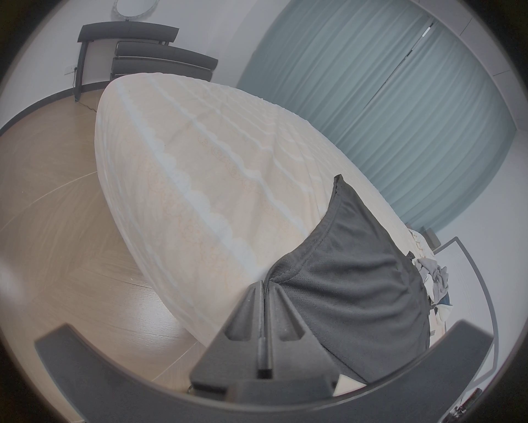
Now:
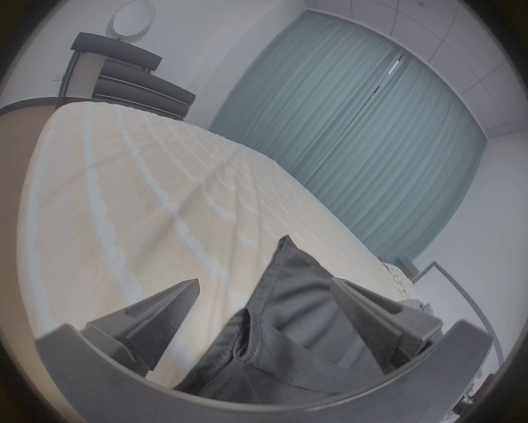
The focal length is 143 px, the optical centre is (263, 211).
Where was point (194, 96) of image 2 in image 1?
[216, 61]
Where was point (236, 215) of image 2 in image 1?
[302, 160]
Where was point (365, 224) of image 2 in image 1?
[394, 189]
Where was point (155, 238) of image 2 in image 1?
[268, 166]
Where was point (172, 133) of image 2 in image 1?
[228, 97]
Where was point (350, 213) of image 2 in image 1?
[380, 176]
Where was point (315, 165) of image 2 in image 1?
[347, 126]
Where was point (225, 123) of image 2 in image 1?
[250, 84]
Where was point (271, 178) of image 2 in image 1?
[311, 136]
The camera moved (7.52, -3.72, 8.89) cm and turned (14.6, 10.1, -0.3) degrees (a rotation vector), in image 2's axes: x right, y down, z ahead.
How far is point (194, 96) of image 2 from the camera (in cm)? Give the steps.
Match in image 1: (216, 61)
Lens distortion: too large to triangulate
Depth ≈ 139.8 cm
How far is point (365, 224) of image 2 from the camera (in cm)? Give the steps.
Match in image 1: (394, 189)
Lens distortion: too large to triangulate
Depth ≈ 139.4 cm
